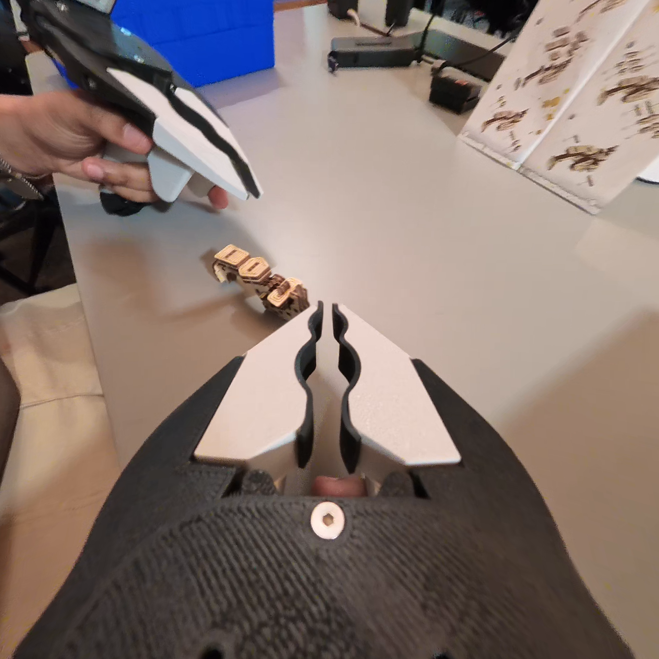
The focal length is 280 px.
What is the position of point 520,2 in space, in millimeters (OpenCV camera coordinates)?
(900, -1544, 1305)

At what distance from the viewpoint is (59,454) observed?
20.8cm

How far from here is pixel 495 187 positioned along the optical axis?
28.4cm

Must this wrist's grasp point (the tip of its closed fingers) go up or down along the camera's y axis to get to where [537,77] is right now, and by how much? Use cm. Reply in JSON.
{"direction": "up", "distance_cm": 23.4}

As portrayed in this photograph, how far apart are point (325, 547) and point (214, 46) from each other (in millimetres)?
563

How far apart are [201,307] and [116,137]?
12.5cm

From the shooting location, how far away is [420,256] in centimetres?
23.5

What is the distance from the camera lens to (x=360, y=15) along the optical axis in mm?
598

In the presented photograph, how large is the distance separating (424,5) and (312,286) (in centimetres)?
280.4

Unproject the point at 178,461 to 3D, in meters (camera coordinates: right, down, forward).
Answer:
(-0.034, 0.030, 0.063)

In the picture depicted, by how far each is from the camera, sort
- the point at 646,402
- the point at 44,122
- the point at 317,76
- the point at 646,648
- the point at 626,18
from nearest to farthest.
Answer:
the point at 646,648 < the point at 646,402 < the point at 44,122 < the point at 626,18 < the point at 317,76

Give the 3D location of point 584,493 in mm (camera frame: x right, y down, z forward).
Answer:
(135, 87, 146)

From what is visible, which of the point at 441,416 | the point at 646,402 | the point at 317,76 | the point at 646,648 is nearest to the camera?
the point at 441,416

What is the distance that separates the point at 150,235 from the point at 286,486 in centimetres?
23.9

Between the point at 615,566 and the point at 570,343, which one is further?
the point at 570,343

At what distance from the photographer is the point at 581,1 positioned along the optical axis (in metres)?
0.242

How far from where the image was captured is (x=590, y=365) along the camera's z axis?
0.603ft

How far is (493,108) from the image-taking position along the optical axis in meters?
0.305

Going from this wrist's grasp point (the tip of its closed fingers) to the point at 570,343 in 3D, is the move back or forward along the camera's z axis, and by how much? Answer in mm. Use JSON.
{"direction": "forward", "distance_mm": 40}

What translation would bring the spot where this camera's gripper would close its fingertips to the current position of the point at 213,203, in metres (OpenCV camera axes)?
(-0.103, -0.097, 0.091)

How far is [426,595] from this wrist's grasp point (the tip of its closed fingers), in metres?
0.125

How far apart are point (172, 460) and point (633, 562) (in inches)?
8.25

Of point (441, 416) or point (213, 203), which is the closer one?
point (441, 416)

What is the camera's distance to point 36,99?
191 mm

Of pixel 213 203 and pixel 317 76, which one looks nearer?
pixel 213 203

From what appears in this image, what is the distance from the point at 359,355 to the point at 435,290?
5.76 inches

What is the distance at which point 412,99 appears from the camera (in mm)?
389
